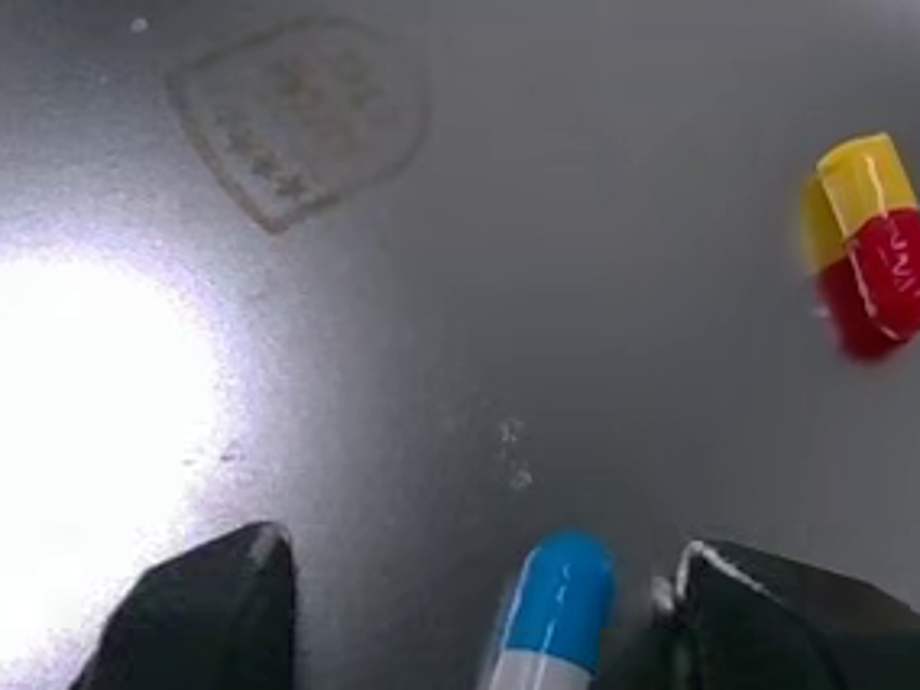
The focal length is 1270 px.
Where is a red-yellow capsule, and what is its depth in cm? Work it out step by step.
Location: (863, 179)
Edge pixels: (850, 140), (919, 329)
Apparent size = √((919 − 850)² + (329 − 140)²) = 201 px
Actual size ≈ 1.9 cm
Depth = focal length × actual size / apparent size = 1270 × 1.9 / 201 = 12.0 cm
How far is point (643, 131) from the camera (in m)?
0.121
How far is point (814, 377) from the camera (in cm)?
11.4
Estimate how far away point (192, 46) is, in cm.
11.9
